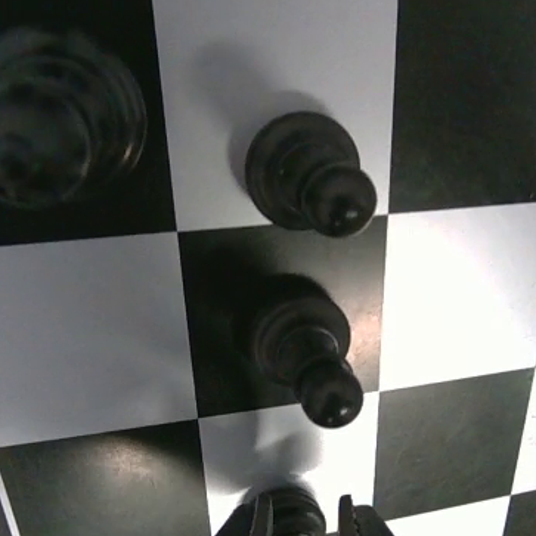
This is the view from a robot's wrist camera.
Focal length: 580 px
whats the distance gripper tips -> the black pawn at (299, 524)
0.005 m.
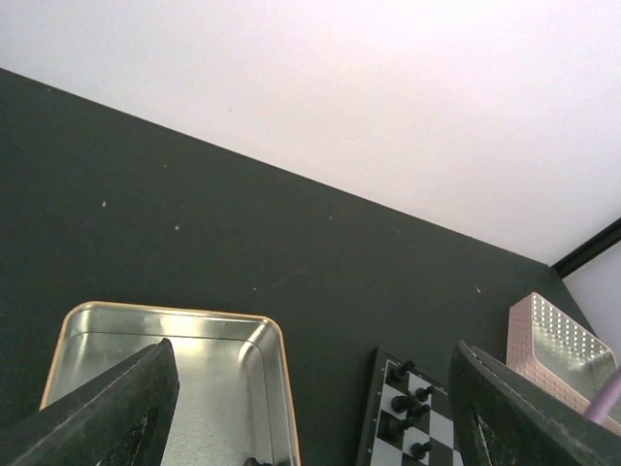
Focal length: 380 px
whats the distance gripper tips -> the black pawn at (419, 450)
0.358 m.
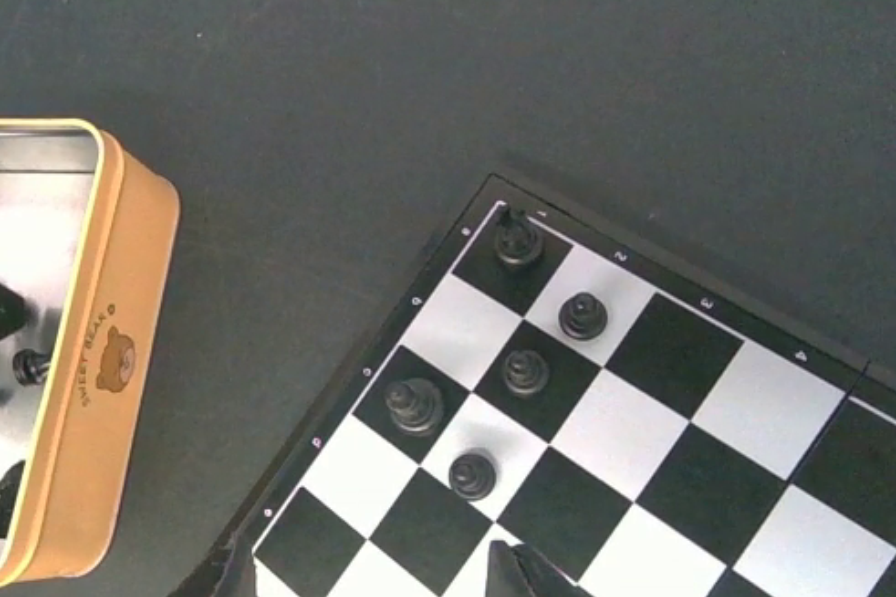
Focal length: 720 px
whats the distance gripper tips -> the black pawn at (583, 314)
0.166 m.
